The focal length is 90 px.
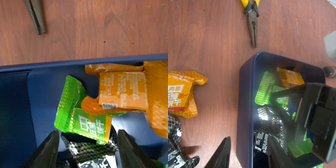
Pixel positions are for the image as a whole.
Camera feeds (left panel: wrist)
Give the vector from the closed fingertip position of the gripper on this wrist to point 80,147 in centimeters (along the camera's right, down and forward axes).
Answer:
(-1.1, 2.3, 2.1)

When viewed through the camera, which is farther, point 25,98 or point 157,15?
point 25,98

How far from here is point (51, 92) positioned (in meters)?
0.128

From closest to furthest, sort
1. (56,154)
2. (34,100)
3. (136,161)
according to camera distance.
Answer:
(136,161) < (56,154) < (34,100)

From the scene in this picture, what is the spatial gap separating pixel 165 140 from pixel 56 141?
0.412ft

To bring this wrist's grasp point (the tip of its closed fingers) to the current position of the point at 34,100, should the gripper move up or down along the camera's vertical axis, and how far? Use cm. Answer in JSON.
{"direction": "up", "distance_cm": 2.8}

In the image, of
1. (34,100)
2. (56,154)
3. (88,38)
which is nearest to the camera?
(56,154)

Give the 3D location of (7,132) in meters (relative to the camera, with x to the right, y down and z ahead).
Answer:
(-0.079, 0.047, 0.104)

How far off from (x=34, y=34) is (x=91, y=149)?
14.7cm

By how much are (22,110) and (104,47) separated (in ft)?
0.404

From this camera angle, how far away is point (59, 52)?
119 millimetres

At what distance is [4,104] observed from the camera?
101 millimetres

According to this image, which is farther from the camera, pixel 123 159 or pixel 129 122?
pixel 129 122

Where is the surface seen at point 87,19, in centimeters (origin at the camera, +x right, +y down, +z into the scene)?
(0.5, -6.9, 10.7)

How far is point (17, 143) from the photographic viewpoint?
0.381ft

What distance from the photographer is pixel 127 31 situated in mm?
102

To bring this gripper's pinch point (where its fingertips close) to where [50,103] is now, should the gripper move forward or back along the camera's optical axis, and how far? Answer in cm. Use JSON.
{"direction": "forward", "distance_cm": 3.4}

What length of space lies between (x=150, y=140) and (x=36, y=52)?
177mm

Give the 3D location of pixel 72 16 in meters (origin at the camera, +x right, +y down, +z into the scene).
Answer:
(-0.013, -0.073, 0.110)

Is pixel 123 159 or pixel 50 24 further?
pixel 50 24

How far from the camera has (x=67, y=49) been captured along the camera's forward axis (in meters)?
0.116

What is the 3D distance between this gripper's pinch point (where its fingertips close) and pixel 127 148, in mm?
35

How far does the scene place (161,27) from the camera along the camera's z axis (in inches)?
3.76

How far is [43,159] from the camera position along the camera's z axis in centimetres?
6.6

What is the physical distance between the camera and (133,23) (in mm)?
100

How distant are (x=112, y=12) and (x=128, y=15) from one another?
0.017 meters

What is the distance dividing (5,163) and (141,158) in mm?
129
